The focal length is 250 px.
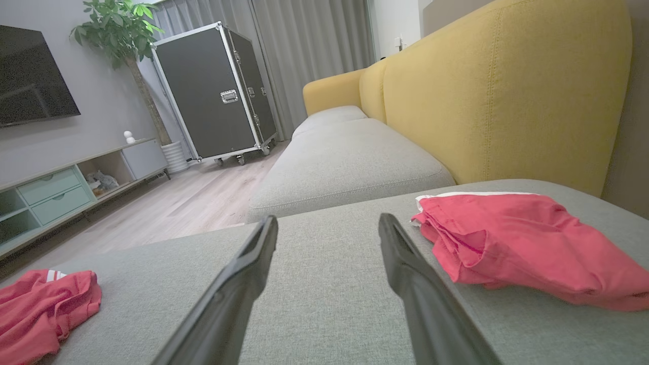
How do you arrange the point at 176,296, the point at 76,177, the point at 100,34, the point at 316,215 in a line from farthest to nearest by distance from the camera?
1. the point at 100,34
2. the point at 76,177
3. the point at 316,215
4. the point at 176,296

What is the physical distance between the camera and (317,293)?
0.254 m

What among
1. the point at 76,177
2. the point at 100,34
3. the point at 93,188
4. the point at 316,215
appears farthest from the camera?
the point at 100,34

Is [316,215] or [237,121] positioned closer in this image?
[316,215]

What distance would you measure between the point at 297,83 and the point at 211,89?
4.293 feet

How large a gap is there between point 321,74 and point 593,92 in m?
3.244

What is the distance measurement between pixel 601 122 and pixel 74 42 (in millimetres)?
3727

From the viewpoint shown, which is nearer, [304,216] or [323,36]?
[304,216]

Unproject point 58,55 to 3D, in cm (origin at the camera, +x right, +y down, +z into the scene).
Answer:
(-239.3, -133.1, 209.2)

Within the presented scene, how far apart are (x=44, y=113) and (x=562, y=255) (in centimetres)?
305.3

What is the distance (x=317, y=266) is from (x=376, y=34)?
3.231 meters

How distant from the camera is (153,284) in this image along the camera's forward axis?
0.330 metres

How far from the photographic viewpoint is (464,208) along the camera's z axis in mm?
271

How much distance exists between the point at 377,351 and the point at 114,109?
3522 millimetres

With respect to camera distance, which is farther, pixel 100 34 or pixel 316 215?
pixel 100 34

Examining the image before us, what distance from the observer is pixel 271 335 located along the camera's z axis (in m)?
0.220

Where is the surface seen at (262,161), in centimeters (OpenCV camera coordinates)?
(-65.2, -43.0, 262.2)

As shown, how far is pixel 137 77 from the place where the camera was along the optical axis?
2721mm

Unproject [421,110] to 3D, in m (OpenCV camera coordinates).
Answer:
(0.323, -0.307, 0.829)

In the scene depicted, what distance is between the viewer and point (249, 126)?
8.236 feet

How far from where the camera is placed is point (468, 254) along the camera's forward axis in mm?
202

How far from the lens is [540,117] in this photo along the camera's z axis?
0.474 m

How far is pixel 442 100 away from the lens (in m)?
0.654
